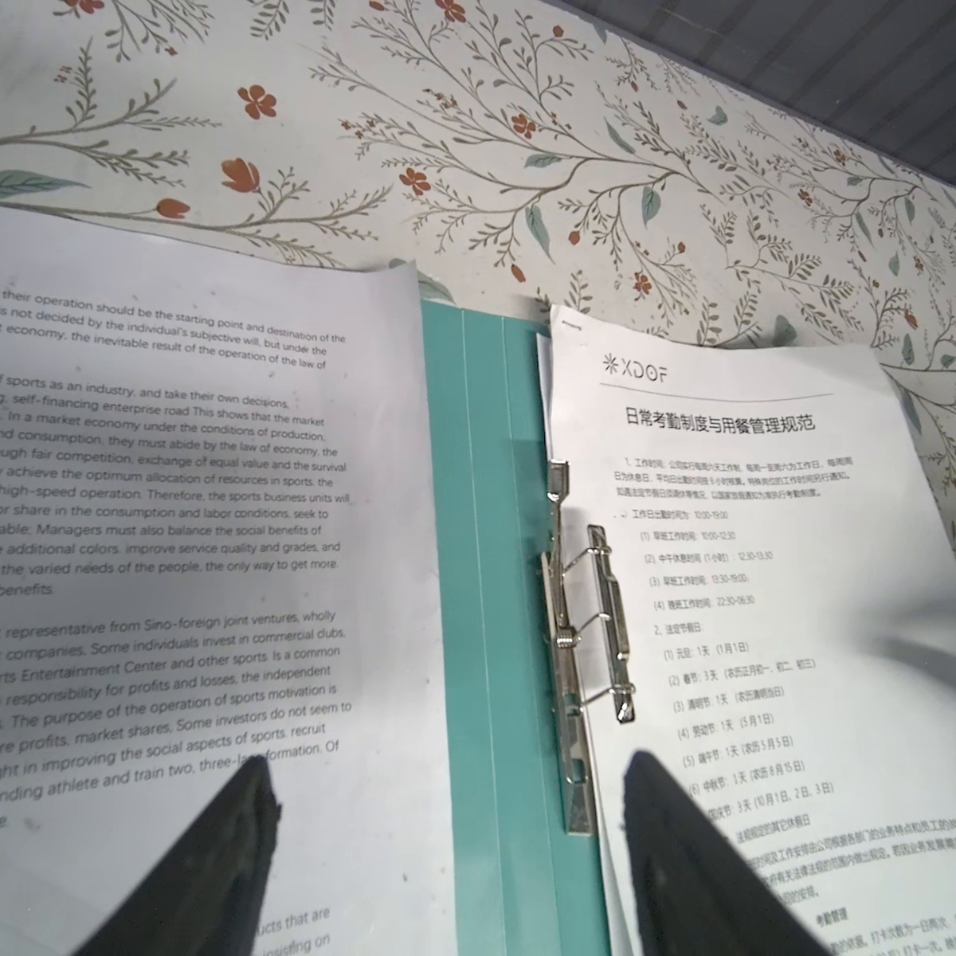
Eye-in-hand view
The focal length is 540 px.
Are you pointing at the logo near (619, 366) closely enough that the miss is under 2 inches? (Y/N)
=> N
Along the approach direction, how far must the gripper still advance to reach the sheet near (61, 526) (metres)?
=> 0.078 metres
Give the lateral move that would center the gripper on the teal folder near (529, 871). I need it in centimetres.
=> 3.0 centimetres right
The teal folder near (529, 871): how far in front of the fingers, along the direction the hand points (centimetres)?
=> 4.8 centimetres
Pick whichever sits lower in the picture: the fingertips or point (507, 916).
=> Point (507, 916)
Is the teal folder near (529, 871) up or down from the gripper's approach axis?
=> Down
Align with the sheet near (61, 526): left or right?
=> Left
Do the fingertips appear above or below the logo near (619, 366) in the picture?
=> Below
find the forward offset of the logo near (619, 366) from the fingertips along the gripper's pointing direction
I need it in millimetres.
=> 203 millimetres
